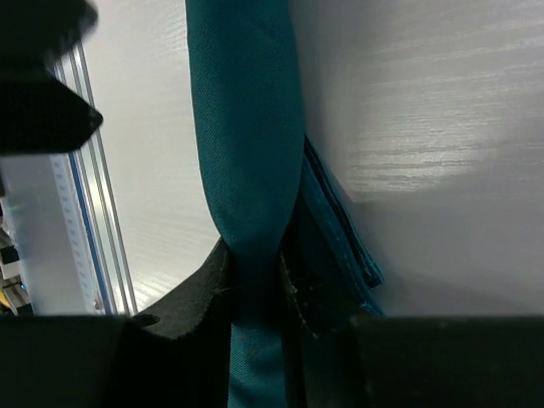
<question>the depth at point (34, 242) (m)? A rough figure will do.</question>
<answer>0.54 metres</answer>
<question>I'm trying to tell which is farther from the camera, point (13, 389) or point (312, 305).</question>
<answer>point (312, 305)</answer>
<question>What's farther from the viewpoint: point (86, 197) or point (345, 171)?</question>
<answer>point (86, 197)</answer>
<question>what depth is point (524, 312) at
I need it in m. A rough figure will do.</question>
<answer>0.09 metres</answer>
<question>How far is point (431, 8) from point (34, 242) (m)? A rough figure will do.</question>
<answer>0.59 metres</answer>
<question>distance point (524, 312) and point (345, 171)
I need it in m. A rough figure will do.</question>
<answer>0.06 metres</answer>
